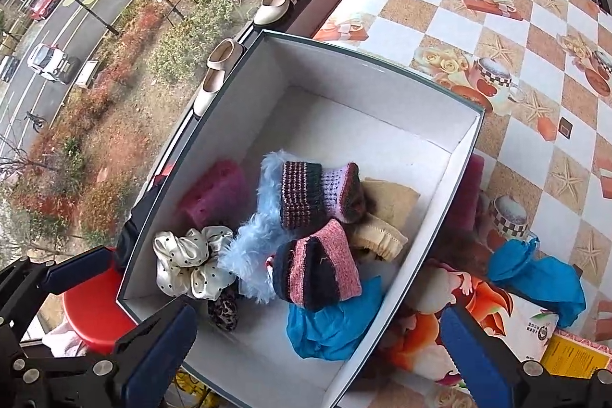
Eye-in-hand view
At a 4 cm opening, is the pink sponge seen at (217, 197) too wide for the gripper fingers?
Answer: Yes.
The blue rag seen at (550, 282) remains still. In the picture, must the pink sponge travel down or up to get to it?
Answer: Down.
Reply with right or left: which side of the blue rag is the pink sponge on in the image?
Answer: Left.
